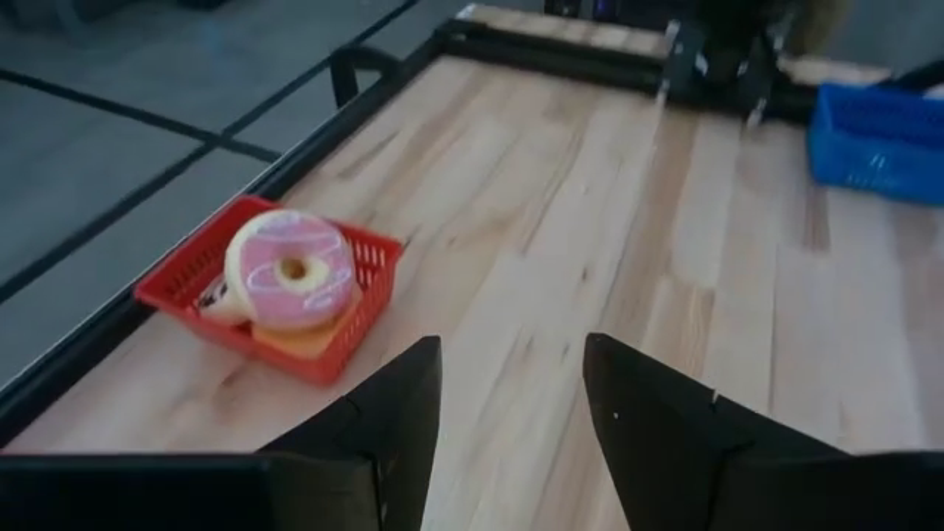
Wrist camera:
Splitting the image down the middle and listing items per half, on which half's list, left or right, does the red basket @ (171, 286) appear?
left
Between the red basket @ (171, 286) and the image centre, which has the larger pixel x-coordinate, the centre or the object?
the centre
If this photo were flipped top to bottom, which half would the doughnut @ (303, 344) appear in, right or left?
left
